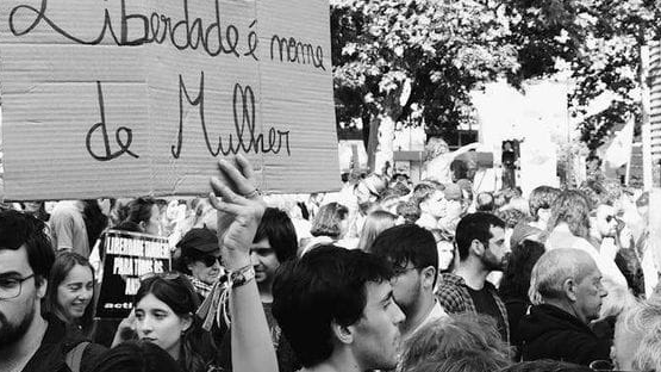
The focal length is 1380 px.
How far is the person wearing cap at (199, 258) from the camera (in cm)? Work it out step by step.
Opposite edges: (203, 226), (203, 297)
Physical span: about 34.7 cm
Span in the image = 297 - 226 = 71 px
Depth = focal length * physical span / span in the image = 1380 * 34.7 / 71 = 674.5 cm
